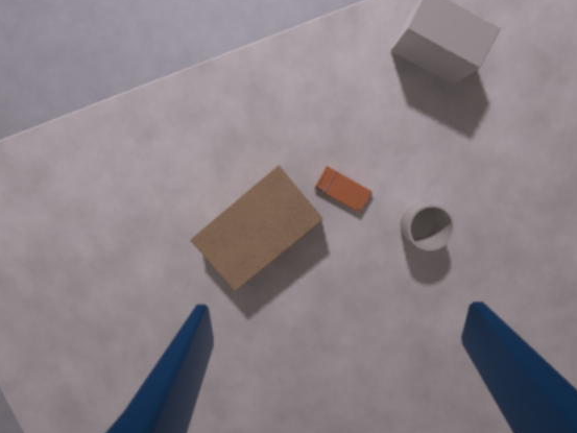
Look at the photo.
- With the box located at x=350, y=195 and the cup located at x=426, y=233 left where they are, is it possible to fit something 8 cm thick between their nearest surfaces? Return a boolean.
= False
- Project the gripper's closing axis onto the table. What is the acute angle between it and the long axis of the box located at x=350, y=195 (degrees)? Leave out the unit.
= 30
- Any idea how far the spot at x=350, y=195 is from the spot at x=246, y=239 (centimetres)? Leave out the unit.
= 13
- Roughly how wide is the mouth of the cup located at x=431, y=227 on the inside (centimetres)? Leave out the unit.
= 5
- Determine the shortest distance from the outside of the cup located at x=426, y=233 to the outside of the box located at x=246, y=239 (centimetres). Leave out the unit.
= 9
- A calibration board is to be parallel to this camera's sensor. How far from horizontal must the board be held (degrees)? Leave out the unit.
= 7
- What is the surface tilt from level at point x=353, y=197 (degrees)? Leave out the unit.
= 0
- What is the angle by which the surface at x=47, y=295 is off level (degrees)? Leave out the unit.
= 0
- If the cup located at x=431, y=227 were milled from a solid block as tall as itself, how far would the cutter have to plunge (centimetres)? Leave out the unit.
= 4
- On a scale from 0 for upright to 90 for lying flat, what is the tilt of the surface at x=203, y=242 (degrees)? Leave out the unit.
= 90
